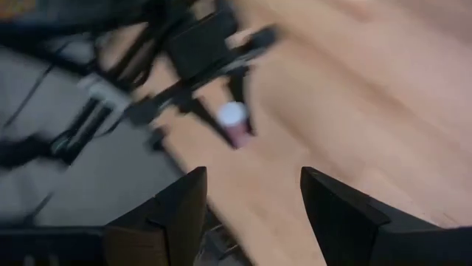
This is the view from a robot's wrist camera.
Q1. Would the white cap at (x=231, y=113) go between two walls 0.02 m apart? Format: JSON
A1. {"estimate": false}

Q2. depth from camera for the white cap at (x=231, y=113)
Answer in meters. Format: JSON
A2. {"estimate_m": 0.259}

